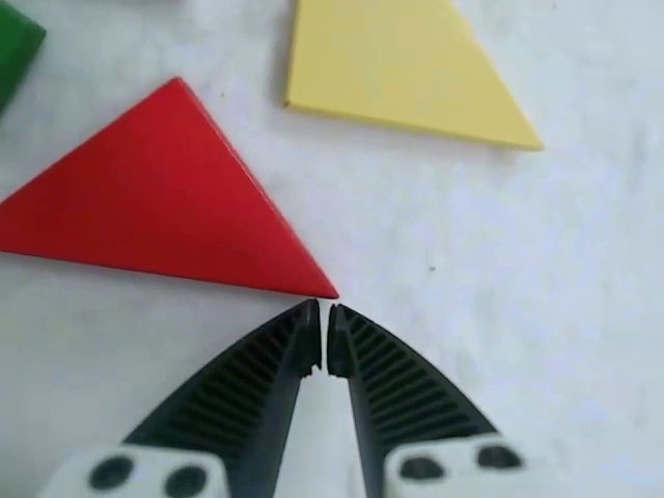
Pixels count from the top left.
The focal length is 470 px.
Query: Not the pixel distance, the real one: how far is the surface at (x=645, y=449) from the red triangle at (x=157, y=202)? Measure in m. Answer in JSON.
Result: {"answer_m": 0.175}
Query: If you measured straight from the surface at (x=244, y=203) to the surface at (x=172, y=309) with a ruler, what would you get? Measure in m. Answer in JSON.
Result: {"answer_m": 0.038}
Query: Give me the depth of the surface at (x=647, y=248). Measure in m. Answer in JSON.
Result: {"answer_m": 0.147}
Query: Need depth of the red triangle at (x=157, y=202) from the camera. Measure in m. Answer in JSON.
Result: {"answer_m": 0.116}
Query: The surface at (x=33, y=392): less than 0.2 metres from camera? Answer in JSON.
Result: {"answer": true}
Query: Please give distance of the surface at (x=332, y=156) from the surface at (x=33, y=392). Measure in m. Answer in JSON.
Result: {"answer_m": 0.105}
